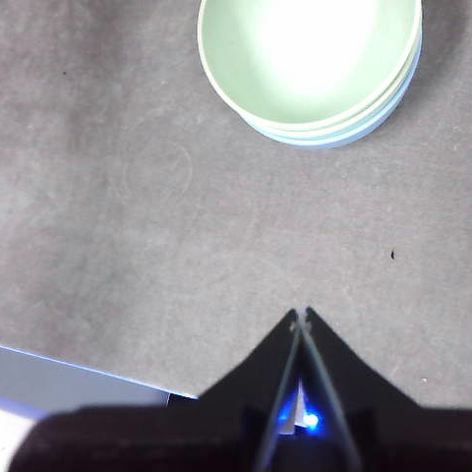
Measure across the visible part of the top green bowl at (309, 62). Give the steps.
Actual size ≈ 12.2 cm
Edges: (203, 65), (403, 65)
Size in pixels = 403 − 203 = 200 px
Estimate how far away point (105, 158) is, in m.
0.392
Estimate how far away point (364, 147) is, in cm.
33.5
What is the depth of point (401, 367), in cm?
30.5
